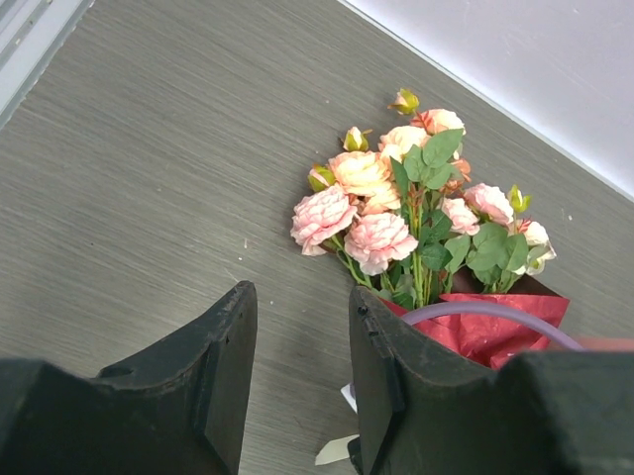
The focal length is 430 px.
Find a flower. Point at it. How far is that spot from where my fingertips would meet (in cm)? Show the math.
Where the fingertips would meet: at (300, 291), depth ≈ 14.9 cm
Flower: at (382, 242), depth ≈ 42.7 cm
Ahead = object depth - fingertip depth = 42.7 - 14.9 = 27.8 cm
Right of the fingertips ≈ 7.7 cm
Down from the fingertips ≈ -1.5 cm
Straight-line distance = sqrt(ahead^2 + right^2 + down^2) = sqrt(27.8^2 + 7.7^2 + (-1.5)^2) = 28.9 cm
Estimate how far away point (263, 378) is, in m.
0.422
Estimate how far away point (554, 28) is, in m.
0.545
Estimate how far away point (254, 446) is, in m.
0.405
